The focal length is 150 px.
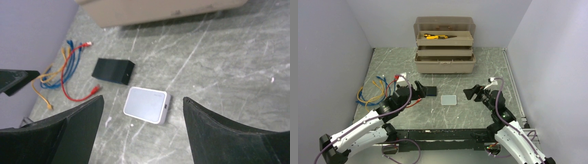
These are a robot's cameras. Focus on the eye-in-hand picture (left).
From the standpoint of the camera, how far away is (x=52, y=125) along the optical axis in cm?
7.4

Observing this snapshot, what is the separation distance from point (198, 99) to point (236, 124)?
0.224m

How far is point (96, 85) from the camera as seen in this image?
48.5 centimetres

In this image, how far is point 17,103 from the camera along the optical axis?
26.01 inches

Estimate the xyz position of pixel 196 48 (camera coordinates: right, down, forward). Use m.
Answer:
(0.109, -0.074, 0.336)

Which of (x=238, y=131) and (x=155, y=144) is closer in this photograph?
(x=238, y=131)

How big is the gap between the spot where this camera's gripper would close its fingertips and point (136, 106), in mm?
197

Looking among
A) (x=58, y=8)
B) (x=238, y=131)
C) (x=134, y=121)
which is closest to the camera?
(x=238, y=131)

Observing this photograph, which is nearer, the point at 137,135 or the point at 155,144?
the point at 155,144

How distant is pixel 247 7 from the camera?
11.96 inches

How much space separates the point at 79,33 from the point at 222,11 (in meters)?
0.600

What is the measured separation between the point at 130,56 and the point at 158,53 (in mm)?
99

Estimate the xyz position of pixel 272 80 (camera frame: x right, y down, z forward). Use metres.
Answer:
(0.205, -0.001, 0.241)

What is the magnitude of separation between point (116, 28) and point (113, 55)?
0.117 metres

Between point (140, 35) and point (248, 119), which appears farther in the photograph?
point (140, 35)

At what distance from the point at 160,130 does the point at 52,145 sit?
0.265 metres

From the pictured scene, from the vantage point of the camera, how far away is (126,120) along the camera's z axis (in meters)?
0.372

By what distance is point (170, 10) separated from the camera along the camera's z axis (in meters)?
0.306

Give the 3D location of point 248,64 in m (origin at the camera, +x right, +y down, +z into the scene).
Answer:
(0.183, -0.030, 0.268)

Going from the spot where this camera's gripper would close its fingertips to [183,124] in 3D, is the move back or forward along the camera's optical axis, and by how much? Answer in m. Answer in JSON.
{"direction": "forward", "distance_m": 0.145}

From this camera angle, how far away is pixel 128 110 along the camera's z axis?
0.351 metres

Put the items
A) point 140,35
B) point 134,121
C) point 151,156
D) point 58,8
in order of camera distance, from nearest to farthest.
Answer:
1. point 151,156
2. point 134,121
3. point 140,35
4. point 58,8

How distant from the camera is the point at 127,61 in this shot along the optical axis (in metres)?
0.403

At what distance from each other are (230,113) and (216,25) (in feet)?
0.644

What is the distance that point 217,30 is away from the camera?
12.70 inches

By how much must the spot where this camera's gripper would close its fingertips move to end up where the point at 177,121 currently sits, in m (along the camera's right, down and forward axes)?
(0.066, 0.063, 0.154)

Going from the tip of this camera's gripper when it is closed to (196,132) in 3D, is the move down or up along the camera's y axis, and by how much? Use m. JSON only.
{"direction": "down", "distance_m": 0.018}
